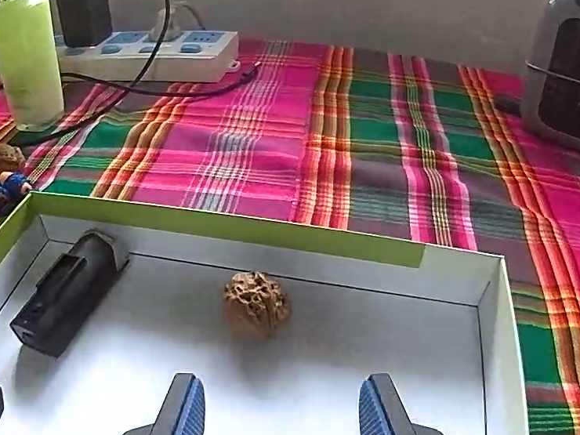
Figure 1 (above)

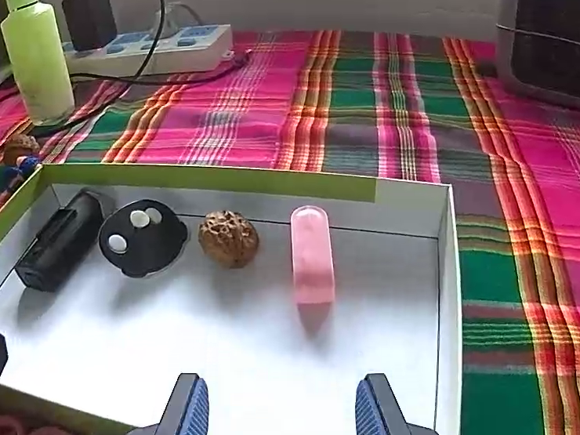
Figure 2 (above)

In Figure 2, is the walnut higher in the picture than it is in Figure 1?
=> yes
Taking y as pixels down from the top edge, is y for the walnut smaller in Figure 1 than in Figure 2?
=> no
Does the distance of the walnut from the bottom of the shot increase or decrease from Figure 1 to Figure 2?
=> increase
